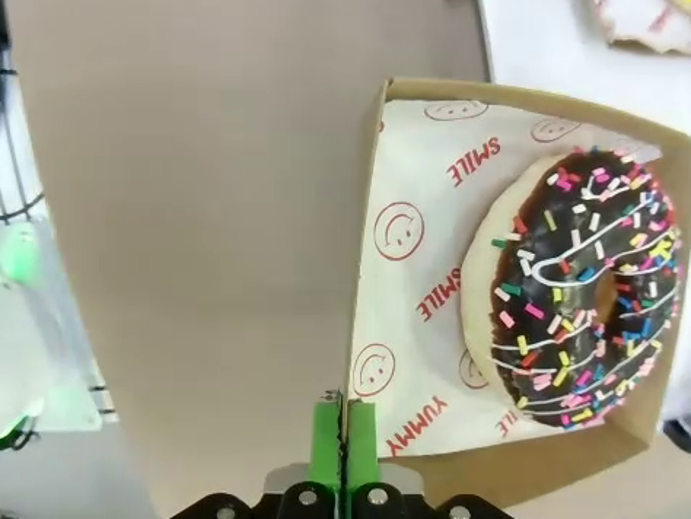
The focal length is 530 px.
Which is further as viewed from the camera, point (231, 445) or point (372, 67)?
point (231, 445)

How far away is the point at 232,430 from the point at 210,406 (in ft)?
0.079

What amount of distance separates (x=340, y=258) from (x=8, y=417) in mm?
358

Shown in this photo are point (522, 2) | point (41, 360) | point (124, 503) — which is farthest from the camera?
point (124, 503)

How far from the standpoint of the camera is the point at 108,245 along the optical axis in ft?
0.994

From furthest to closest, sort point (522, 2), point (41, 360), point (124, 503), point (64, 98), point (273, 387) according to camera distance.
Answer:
point (124, 503)
point (41, 360)
point (273, 387)
point (64, 98)
point (522, 2)

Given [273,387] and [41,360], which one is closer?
[273,387]

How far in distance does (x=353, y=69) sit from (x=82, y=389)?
0.435 metres

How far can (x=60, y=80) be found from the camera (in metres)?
0.270

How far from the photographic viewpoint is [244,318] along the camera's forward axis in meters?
0.316

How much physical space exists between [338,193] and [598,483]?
0.304 meters

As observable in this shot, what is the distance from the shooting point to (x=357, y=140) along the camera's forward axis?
0.919ft

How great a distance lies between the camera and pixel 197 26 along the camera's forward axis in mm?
261

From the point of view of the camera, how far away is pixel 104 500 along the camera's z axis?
154.0 cm

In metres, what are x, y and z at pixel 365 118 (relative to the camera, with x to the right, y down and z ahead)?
(0.011, -0.075, 0.276)

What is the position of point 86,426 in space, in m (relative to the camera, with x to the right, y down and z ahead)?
(-0.283, 0.182, 0.511)

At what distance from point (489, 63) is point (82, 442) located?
1.659 m

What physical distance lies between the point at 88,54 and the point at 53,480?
1765 millimetres

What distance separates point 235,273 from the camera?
0.307 m

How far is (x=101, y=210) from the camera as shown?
0.296m

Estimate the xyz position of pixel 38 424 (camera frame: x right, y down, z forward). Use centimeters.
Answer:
(-35.1, 18.8, 51.3)

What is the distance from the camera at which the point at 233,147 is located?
0.283 meters

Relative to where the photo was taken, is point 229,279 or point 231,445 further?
point 231,445
